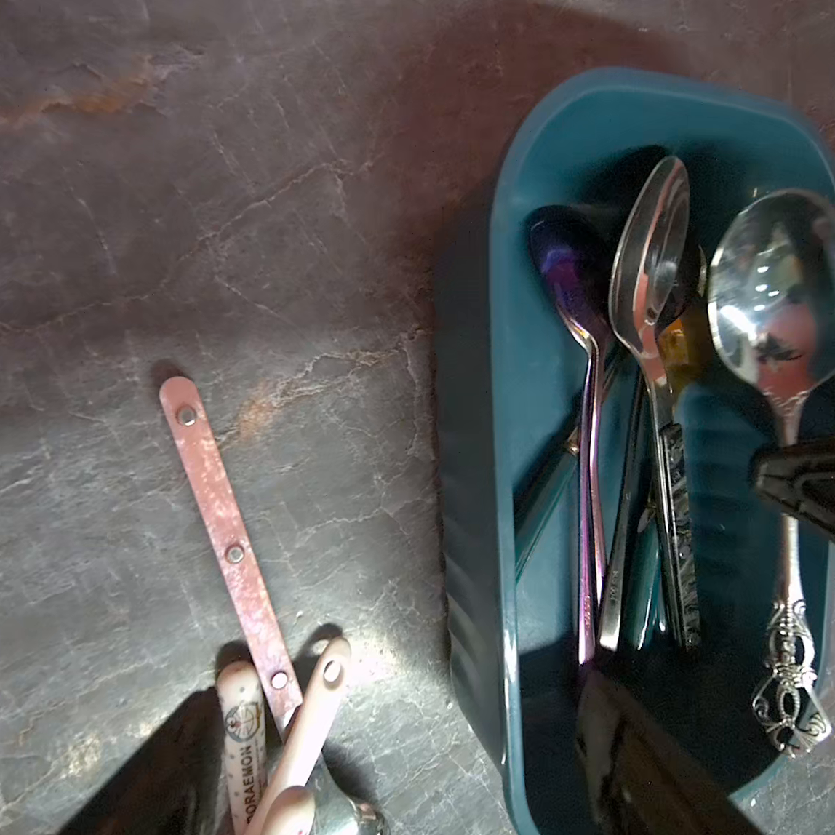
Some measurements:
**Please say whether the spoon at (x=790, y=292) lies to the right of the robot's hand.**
yes

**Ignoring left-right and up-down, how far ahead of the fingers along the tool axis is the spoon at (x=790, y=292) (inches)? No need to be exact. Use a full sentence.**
The remaining forward travel before the fingers are even with the spoon at (x=790, y=292) is 5 inches.

